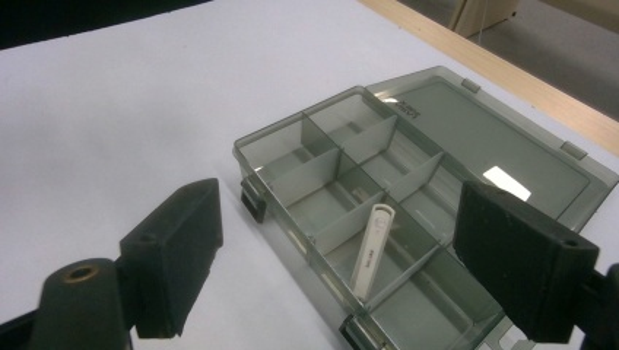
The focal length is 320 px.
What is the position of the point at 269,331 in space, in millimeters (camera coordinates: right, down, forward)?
(-24, 97, 196)

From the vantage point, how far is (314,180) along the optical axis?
24.6 centimetres

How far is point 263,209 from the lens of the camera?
0.736 ft

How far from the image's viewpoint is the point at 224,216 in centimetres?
24.2

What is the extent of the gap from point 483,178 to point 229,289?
229 millimetres

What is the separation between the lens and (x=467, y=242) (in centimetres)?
8.6

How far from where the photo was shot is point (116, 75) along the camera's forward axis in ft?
1.106

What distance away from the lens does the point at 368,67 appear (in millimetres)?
373

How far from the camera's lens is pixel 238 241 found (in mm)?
231

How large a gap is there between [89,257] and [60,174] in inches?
3.34

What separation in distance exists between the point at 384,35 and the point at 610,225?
1.027 feet

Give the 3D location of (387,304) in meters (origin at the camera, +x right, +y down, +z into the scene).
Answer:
(0.052, 0.085, 0.209)

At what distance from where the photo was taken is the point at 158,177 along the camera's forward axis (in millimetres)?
261

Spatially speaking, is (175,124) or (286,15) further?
(286,15)

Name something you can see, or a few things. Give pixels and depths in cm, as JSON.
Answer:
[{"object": "slim white stick", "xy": [373, 251], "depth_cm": 20.0}, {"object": "translucent grey plastic box", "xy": [342, 183], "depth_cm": 25.9}]

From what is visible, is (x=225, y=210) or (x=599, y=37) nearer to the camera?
(x=225, y=210)

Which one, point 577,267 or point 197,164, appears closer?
point 577,267

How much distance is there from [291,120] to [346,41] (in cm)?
20.6
